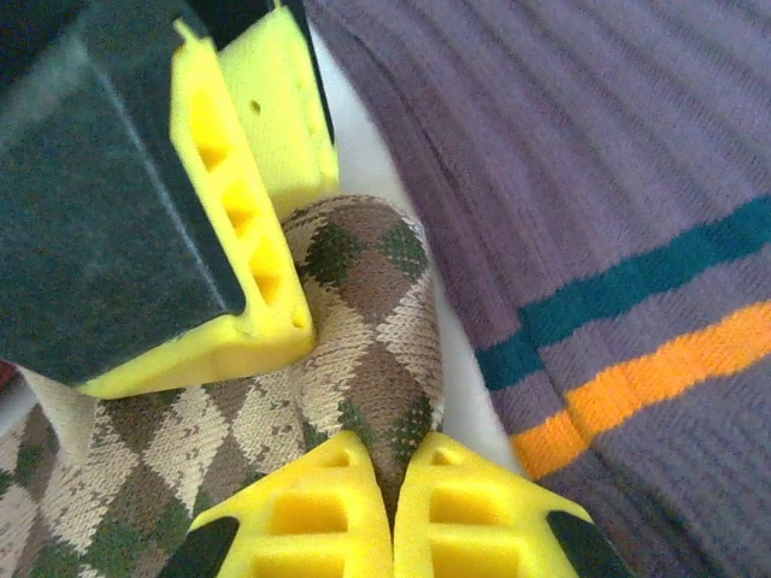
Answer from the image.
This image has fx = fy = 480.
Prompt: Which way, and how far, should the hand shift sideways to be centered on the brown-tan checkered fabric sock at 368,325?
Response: Left 5 millimetres

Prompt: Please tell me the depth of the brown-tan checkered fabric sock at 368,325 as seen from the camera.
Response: 92 millimetres

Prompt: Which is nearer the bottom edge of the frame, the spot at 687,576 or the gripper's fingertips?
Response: The spot at 687,576

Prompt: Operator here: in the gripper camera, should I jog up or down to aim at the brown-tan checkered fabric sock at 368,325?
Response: Up

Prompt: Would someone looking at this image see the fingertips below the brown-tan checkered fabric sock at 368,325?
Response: Yes

